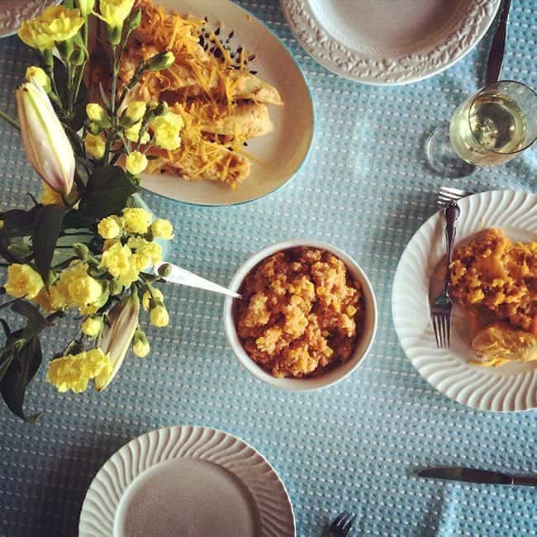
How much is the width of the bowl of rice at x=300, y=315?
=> Around 17.2 centimeters across.
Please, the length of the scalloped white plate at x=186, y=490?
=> I'd put the scalloped white plate at x=186, y=490 at 23.9 centimeters.
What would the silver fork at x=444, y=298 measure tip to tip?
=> About 17.5 centimeters.
